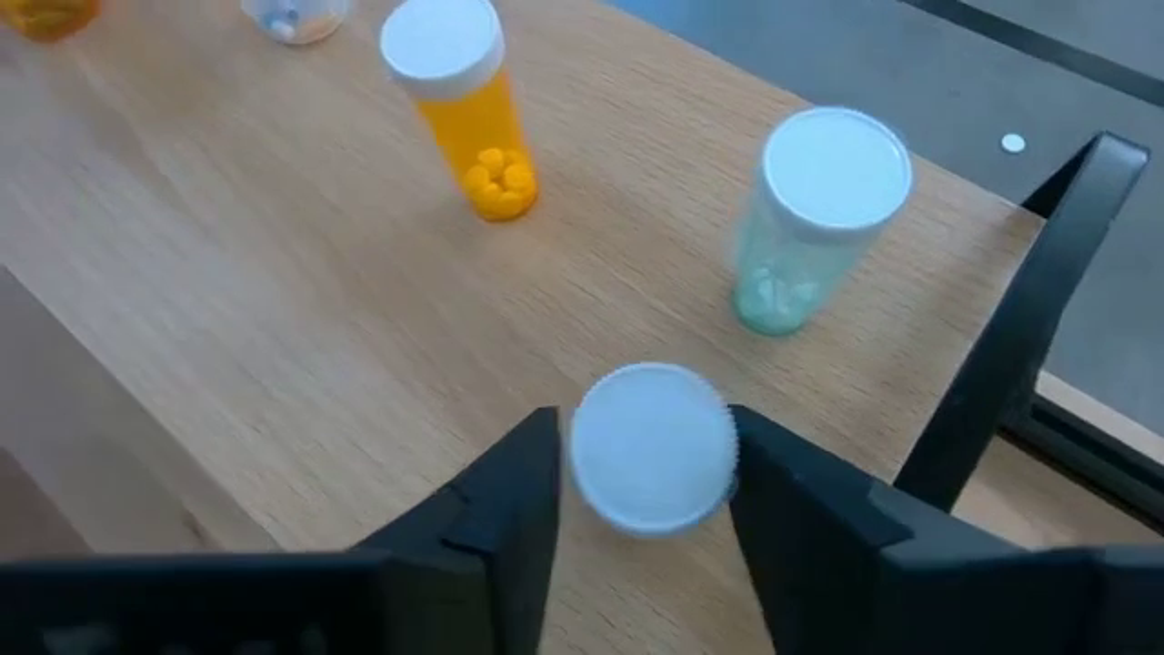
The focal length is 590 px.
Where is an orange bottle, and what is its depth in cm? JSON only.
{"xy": [459, 110], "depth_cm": 13.3}
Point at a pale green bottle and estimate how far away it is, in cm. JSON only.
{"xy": [813, 228], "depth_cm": 10.4}
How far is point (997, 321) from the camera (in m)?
0.13
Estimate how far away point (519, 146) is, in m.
0.16
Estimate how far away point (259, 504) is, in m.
0.16
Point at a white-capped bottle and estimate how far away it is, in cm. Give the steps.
Pixel: (652, 446)
Endpoints: (652, 362), (652, 535)
Apparent size = 535 − 362 = 173 px
Real size ≈ 2.6 cm
Depth = focal length × real size ÷ apparent size = 590 × 2.6 ÷ 173 = 8.9 cm
